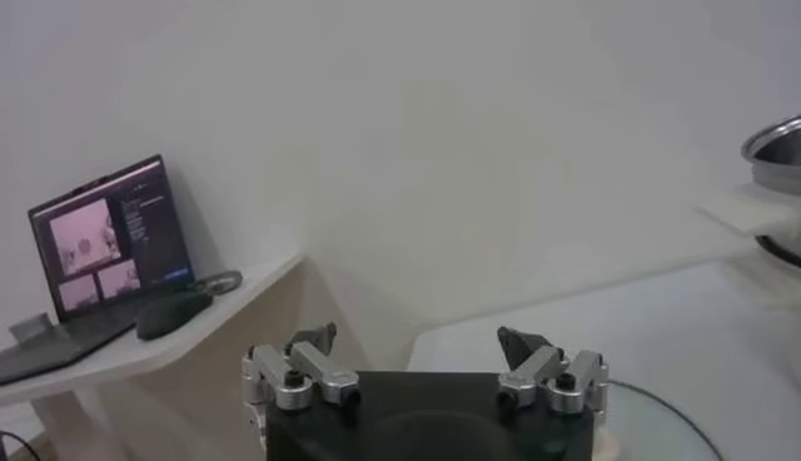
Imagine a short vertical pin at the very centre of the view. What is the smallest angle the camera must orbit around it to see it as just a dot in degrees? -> 79
